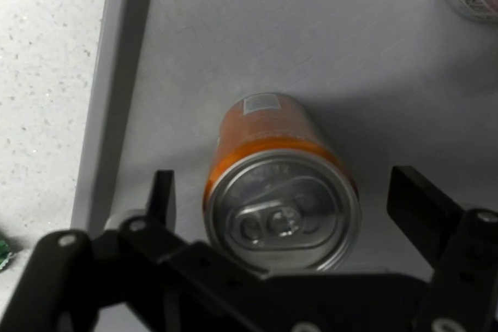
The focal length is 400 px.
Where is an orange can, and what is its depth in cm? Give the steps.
Position in the image: (282, 212)
Endpoints: (206, 186), (351, 178)
Span in pixels = √((351 − 206)² + (186 − 178)²) = 145 px
Physical span ≈ 5.1 cm
Distance = focal length × physical span / span in pixels = 400 × 5.1 / 145 = 14.1 cm
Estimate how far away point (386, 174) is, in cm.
24.5
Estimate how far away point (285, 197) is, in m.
0.142
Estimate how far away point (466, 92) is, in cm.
22.7
